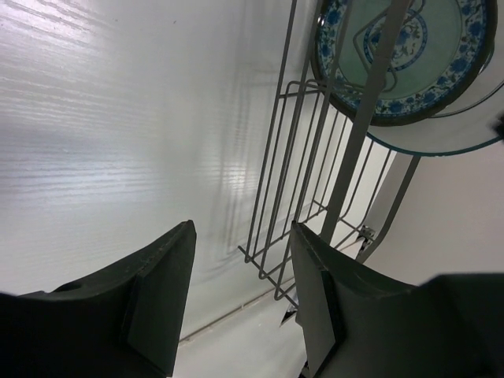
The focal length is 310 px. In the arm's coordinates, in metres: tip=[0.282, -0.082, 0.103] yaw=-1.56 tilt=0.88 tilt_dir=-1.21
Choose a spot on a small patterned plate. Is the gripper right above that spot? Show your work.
Small patterned plate: at (445, 39)
Going straight down, the gripper lands at: (127, 159)
Error right in the picture ≈ 0.261 m
Error up in the picture ≈ 0.053 m
Picture right, in the arm's axes = (cos(yaw), sin(yaw)) = (cos(-1.56), sin(-1.56)) = (0.011, -1.000)
Picture up, in the arm's axes = (-sin(yaw), cos(yaw)) = (1.000, 0.011)
Move = error right * picture right + error up * picture up = 0.261 * (0.011, -1.000) + 0.053 * (1.000, 0.011) = (0.056, -0.260) m
Target = tip + move = (0.282, -0.082) + (0.056, -0.260) = (0.338, -0.342) m
Length of the move = sqrt(0.056^2 + (-0.260)^2) = 0.266 m
Lined up (within 0.02 m)? 0.266 >= 0.02, so no
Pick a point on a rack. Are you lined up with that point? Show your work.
Rack: at (300, 196)
Going straight down, the gripper lands at: (127, 159)
Error right in the picture ≈ 0.214 m
Error up in the picture ≈ -0.146 m
Picture right, in the arm's axes = (cos(yaw), sin(yaw)) = (cos(-1.56), sin(-1.56)) = (0.011, -1.000)
Picture up, in the arm's axes = (-sin(yaw), cos(yaw)) = (1.000, 0.011)
Move = error right * picture right + error up * picture up = 0.214 * (0.011, -1.000) + (-0.146) * (1.000, 0.011) = (-0.144, -0.216) m
Target = tip + move = (0.282, -0.082) + (-0.144, -0.216) = (0.138, -0.298) m
Length of the move = sqrt((-0.144)^2 + (-0.216)^2) = 0.260 m
Lined up (within 0.02 m)? 0.260 >= 0.02, so no
